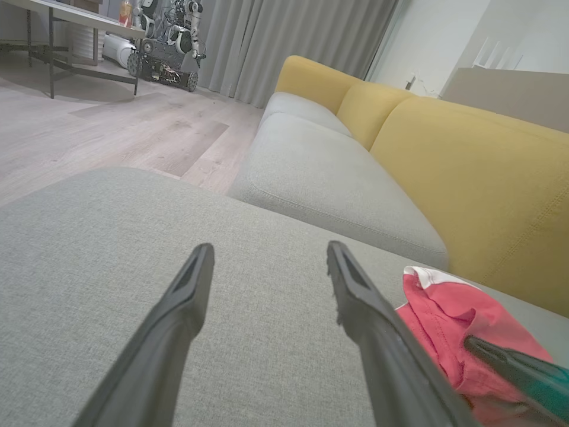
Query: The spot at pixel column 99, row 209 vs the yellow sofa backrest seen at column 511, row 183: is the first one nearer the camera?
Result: Yes.
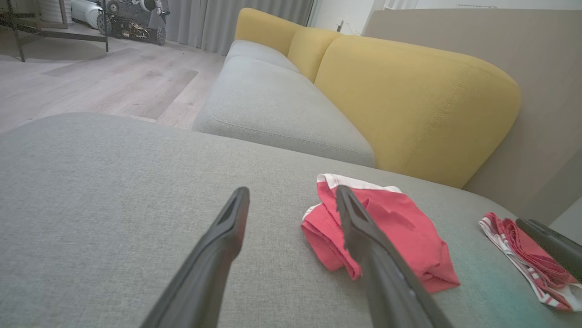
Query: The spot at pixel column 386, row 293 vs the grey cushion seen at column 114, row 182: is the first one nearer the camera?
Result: Yes.
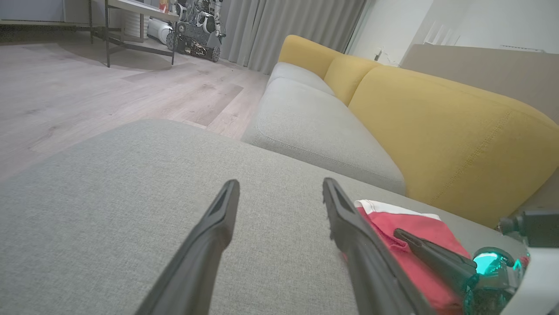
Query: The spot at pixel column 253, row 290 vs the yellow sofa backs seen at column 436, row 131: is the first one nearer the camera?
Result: Yes.
